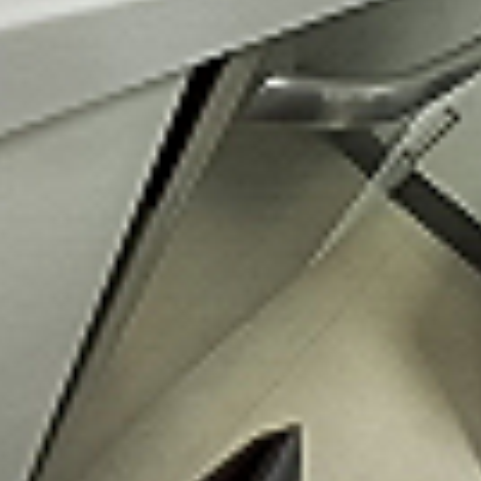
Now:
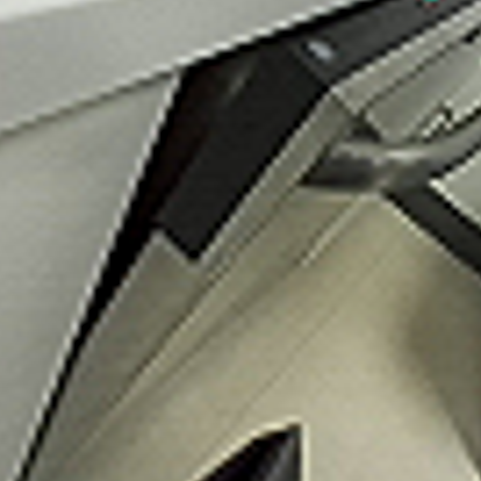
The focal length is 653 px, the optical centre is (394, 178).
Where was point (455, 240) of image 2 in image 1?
[461, 240]
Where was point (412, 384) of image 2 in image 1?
[418, 383]
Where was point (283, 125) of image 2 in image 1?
moved
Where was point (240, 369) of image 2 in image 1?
[247, 369]
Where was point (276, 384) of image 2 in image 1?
[282, 383]
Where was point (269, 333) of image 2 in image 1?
[275, 333]
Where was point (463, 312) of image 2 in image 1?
[468, 312]
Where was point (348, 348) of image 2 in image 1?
[353, 348]
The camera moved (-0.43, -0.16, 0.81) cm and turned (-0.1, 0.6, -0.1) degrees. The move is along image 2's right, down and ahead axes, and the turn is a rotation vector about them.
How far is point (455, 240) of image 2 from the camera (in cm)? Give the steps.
Match in image 1: (461, 240)
Lens distortion: small
With the camera's turn undone = (461, 240) rotated by (0.1, -0.6, 0.1) degrees = (454, 239)
Shift in x = 454 - 455 = -1 px, too small to triangulate
Depth by eye ~ 162.5 cm
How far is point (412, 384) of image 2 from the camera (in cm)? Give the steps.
Match in image 1: (418, 383)
Lens distortion: small
With the camera's turn undone = (418, 383) rotated by (0.1, -0.6, 0.1) degrees = (411, 382)
Shift in y = 382 - 384 = -2 px, too small to triangulate
Depth by eye ~ 129.5 cm
